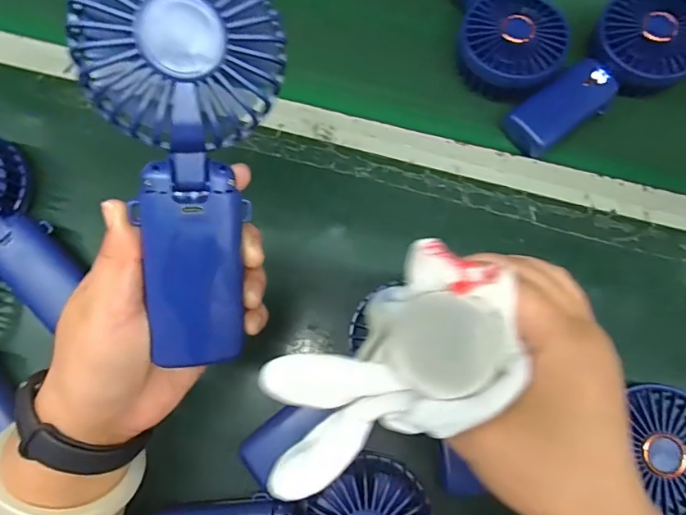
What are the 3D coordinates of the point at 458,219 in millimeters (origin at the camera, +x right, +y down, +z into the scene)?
(93, -31, 394)

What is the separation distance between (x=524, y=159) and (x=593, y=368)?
10.23 inches

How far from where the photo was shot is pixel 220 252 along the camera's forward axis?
0.221m

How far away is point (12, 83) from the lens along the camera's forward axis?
400 millimetres

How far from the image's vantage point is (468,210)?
15.52 inches

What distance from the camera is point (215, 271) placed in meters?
0.220

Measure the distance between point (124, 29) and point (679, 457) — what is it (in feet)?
1.276

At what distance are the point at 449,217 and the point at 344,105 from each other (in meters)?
0.183

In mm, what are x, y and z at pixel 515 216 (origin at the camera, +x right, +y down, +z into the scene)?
(138, -33, 392)

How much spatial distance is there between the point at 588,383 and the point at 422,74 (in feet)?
1.203

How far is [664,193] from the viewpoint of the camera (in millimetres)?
405

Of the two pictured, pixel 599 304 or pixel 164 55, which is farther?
pixel 599 304

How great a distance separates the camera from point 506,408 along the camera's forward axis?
191 millimetres

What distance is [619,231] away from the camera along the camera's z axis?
39.2 cm

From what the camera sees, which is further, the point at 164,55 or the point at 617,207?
the point at 617,207

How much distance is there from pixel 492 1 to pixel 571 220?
0.194 meters

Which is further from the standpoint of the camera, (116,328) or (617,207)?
(617,207)

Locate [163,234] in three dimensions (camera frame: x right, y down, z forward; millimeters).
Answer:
(-78, -10, 211)

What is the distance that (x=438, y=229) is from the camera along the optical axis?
0.393m

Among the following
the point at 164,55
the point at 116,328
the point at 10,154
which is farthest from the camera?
the point at 10,154

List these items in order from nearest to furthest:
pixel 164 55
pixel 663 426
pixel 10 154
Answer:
pixel 164 55 → pixel 663 426 → pixel 10 154

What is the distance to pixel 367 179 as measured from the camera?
39.7 cm

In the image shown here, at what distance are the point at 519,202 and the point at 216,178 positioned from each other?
0.270 meters
